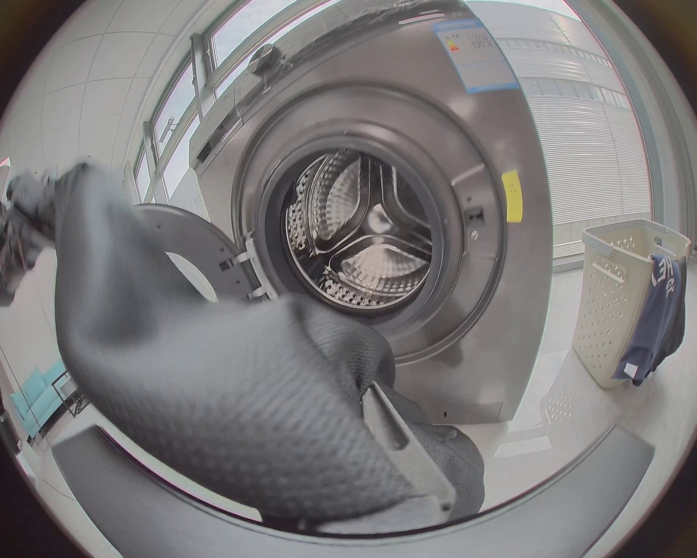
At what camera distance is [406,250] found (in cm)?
51.9

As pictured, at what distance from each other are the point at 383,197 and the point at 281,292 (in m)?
0.35

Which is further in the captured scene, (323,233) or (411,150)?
(323,233)

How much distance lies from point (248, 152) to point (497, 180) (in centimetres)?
36.1

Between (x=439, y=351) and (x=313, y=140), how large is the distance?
1.182 feet

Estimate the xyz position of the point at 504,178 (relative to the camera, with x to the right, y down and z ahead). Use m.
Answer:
(0.165, -0.106, 0.150)

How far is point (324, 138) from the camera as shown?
21.0 cm

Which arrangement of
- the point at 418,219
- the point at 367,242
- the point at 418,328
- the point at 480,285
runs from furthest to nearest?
the point at 367,242
the point at 418,219
the point at 418,328
the point at 480,285

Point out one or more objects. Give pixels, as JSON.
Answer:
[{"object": "cloth", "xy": [218, 392]}]

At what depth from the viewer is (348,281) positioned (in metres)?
0.60

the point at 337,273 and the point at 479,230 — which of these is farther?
the point at 337,273

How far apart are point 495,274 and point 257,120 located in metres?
0.41

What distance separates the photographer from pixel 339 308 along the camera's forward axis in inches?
15.46

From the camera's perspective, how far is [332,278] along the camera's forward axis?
0.63m

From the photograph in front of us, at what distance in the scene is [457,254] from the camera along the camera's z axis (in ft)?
0.69

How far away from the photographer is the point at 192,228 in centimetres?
27.1

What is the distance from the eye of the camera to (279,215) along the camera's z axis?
33.5cm

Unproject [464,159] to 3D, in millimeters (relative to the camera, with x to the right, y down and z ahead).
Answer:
(124, -129, 164)
